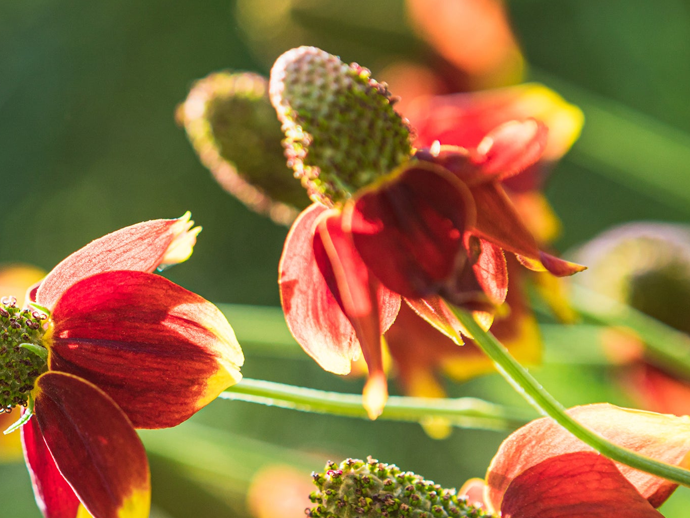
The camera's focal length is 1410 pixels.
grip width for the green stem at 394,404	2 millimetres
